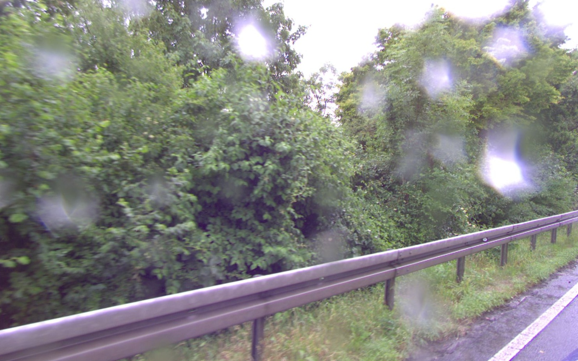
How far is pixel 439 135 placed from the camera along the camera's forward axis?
9129mm

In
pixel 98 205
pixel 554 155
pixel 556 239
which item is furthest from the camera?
pixel 554 155

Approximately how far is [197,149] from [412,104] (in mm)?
5466

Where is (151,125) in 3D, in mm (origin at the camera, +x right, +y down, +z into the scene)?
(-1621, -629, 4413)

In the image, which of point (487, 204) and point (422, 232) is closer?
point (422, 232)

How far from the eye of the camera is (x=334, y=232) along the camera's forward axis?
5643mm

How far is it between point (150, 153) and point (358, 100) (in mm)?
10811

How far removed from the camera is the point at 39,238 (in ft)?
10.1

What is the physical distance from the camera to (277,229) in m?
4.72

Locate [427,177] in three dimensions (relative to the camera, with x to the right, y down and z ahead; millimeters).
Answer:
(2920, -58, 8546)

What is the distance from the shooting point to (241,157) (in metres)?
4.96

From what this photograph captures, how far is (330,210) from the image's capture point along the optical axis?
568cm

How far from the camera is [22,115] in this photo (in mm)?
3248

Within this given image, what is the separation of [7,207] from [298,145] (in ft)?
9.44

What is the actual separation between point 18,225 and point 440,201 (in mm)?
7215

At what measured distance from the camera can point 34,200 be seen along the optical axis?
341 cm

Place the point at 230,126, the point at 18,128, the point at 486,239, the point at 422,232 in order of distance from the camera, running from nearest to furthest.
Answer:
the point at 18,128, the point at 230,126, the point at 486,239, the point at 422,232

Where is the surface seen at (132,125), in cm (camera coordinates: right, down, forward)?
(-194, -66, 464)

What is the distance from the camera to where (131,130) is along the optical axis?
4.70m

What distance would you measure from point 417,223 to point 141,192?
607 cm

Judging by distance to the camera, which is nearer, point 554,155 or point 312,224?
point 312,224

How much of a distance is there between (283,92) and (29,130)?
284cm
